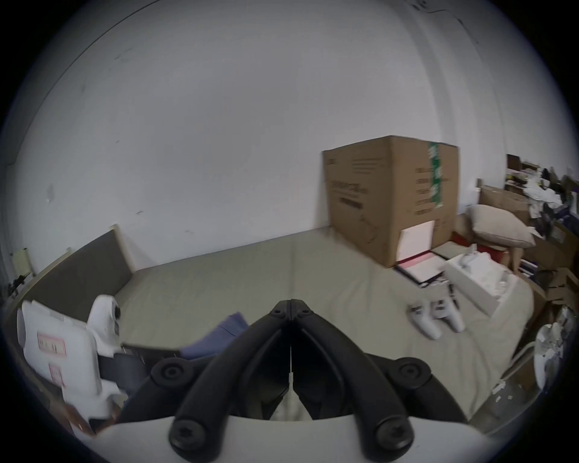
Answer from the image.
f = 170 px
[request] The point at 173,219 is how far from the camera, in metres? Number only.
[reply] 0.932
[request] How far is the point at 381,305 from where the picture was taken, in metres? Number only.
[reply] 0.442
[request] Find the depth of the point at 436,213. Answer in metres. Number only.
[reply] 0.563
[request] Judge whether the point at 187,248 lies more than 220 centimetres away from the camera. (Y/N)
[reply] N
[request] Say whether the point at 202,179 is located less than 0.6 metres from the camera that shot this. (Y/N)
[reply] N
